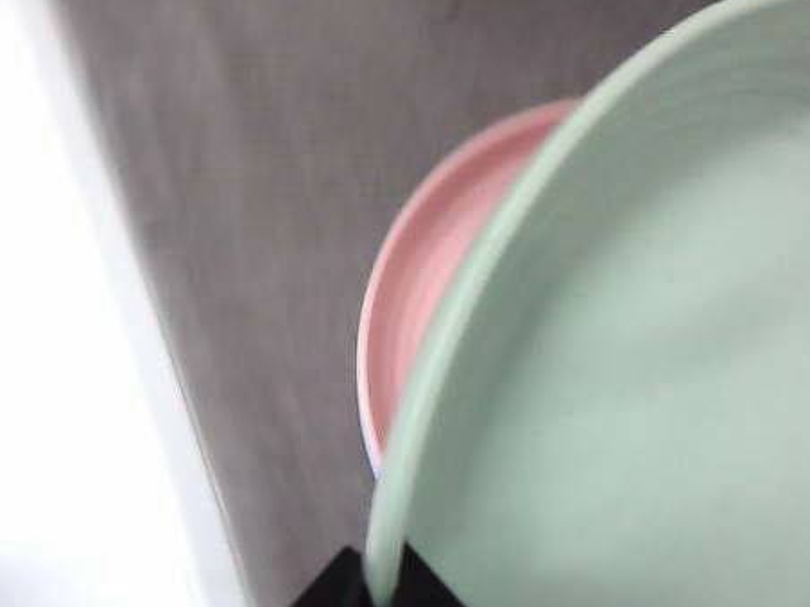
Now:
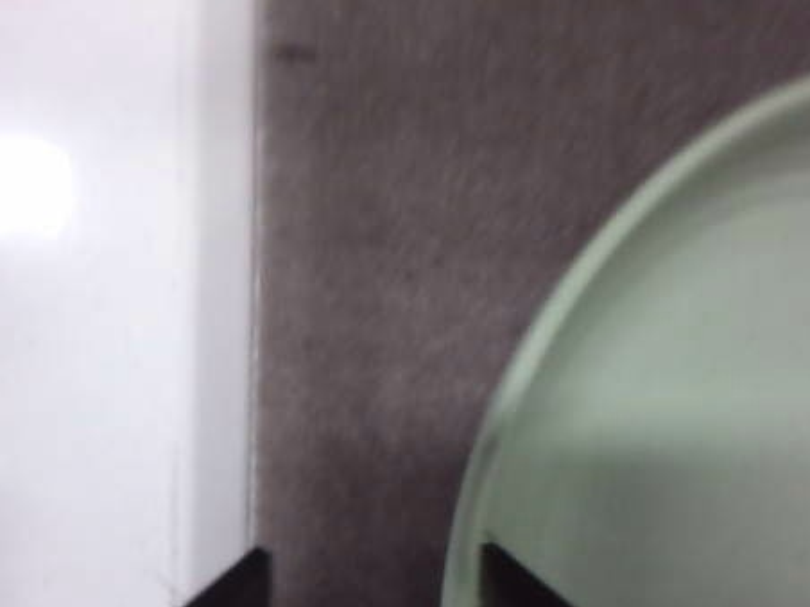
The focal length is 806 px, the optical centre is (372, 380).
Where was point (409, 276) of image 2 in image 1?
[273, 328]
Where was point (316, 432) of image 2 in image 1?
[248, 443]
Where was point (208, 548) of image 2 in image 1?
[204, 542]
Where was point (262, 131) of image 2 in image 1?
[153, 276]
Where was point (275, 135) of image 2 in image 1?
[161, 276]
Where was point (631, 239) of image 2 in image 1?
[398, 259]
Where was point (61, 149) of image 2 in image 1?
[34, 327]
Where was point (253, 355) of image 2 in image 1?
[192, 408]
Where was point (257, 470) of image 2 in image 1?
[218, 480]
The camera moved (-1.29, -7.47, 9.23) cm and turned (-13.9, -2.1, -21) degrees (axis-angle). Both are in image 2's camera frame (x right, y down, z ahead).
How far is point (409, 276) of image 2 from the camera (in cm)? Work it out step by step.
In image 1: (273, 328)
Lens distortion: small
With the camera's turn undone = (273, 328) rotated by (13.9, 2.1, 21) degrees = (361, 101)
Parallax in y = 101 - 276 = -175 px
Pixels from centre = 101 - 380 = -279 px
Depth = (focal length * move down - pixels from centre * move ahead) / parallax = (806 * (-7.47) - (-279) * 9.23) / (-175) = (-6020.82 - (-2575.17)) / (-175) = -3445.65 / (-175) = 19.7 cm
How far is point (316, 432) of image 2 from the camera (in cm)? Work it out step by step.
In image 1: (248, 443)
Lens distortion: small
With the camera's turn undone = (248, 443) rotated by (13.9, 2.1, 21) degrees = (297, 206)
Parallax in y = 206 - 432 = -226 px
Pixels from centre = 206 - 380 = -174 px
Depth = (focal length * move down - pixels from centre * move ahead) / parallax = (806 * (-7.47) - (-174) * 9.23) / (-226) = (-6020.82 - (-1606.02)) / (-226) = -4414.8 / (-226) = 19.5 cm
